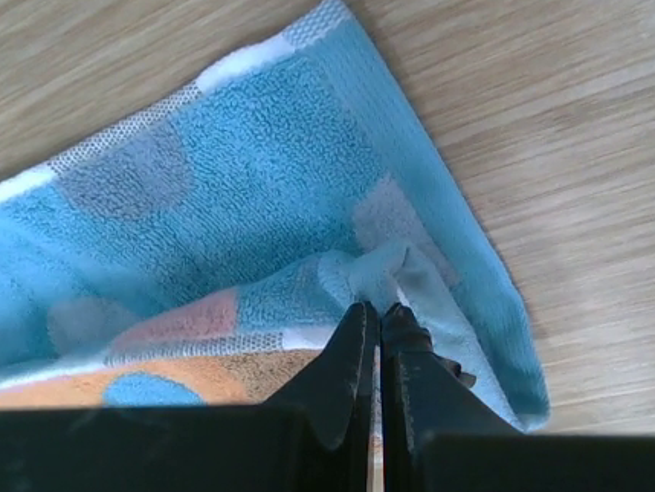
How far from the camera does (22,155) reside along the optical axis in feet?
0.620

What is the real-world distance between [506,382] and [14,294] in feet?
0.580

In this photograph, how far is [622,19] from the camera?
0.123m

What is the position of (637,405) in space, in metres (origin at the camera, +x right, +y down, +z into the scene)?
(0.106, 0.055, 0.194)

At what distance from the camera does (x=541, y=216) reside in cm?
15.8

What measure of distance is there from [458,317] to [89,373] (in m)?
0.141

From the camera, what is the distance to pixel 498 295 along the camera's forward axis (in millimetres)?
175

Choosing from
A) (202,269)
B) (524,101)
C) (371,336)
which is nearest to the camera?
(371,336)

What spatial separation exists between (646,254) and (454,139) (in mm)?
64

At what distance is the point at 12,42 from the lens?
16.5 cm

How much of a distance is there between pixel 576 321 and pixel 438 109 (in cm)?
8.2

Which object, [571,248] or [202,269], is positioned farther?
[202,269]

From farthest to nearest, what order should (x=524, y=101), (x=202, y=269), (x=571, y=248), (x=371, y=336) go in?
(x=202, y=269), (x=571, y=248), (x=524, y=101), (x=371, y=336)

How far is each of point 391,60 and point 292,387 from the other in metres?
0.086

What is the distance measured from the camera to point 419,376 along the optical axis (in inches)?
3.68

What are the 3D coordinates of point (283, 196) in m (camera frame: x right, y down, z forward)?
(-0.012, -0.014, 0.173)

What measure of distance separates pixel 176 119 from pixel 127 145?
0.063 feet

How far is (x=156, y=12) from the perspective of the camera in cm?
15.0

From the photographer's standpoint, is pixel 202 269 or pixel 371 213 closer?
pixel 371 213

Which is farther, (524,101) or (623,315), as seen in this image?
(623,315)

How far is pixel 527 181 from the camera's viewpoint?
6.02 inches

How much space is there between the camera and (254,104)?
0.519ft

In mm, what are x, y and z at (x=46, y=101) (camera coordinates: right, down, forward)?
(-78, -40, 175)
